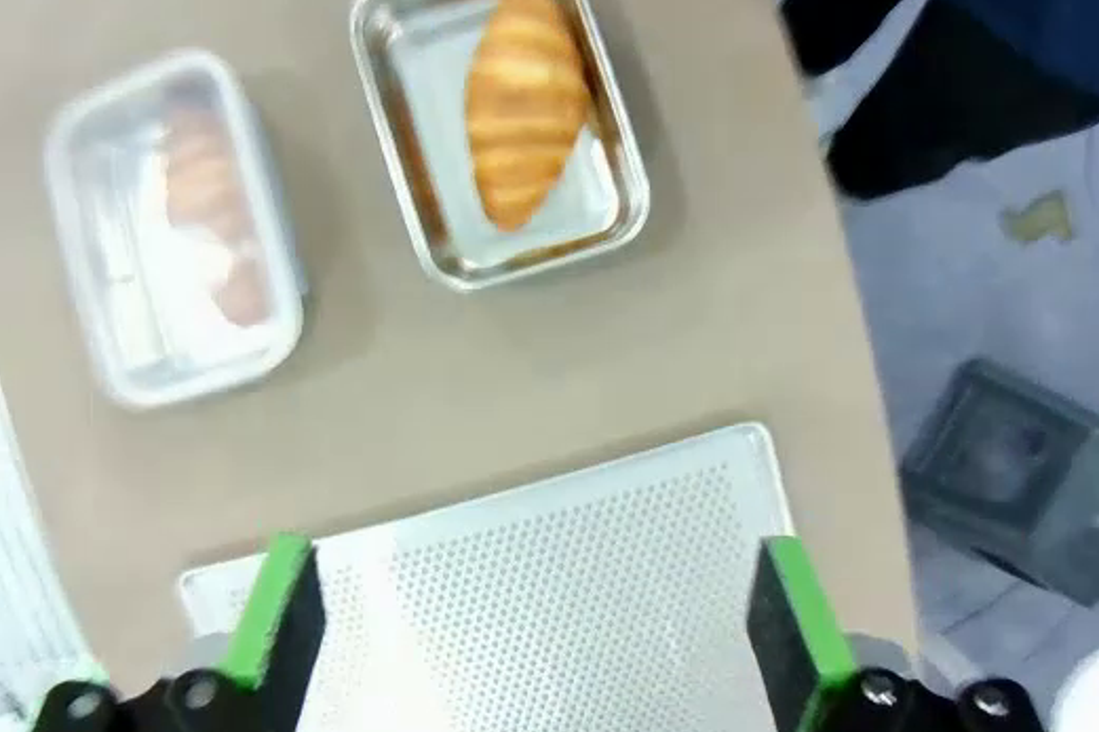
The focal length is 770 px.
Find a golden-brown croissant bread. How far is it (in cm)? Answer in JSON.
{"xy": [524, 81], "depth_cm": 40.0}
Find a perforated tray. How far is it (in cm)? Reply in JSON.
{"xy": [538, 661], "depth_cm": 48.3}
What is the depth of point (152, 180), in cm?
45.3
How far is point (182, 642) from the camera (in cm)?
48.5
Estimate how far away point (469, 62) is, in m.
0.447
